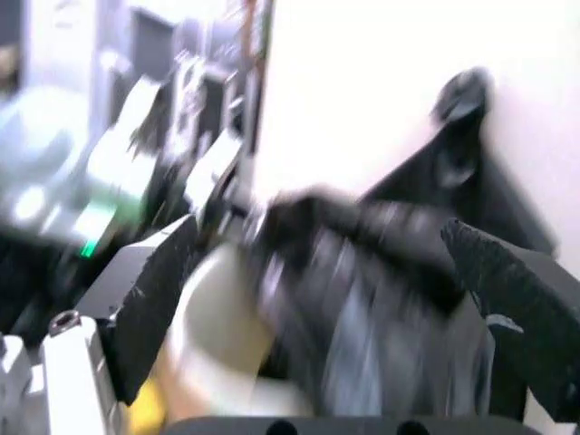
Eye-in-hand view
**Can you tell if pixel (536, 39) is closer to the camera than pixel (343, 82)?**
Yes

**Can you tell if pixel (511, 144) is closer to the camera than pixel (345, 55)?**
Yes

**Can you tell if pixel (496, 75) is closer to the camera than pixel (577, 227)?**
No

**Tell me how far into the scene pixel (513, 106) sits, measured from the camera.**
Approx. 387 millimetres

**Tell me how far it is between pixel (536, 39) and pixel (496, 75).**
Approx. 48 millimetres

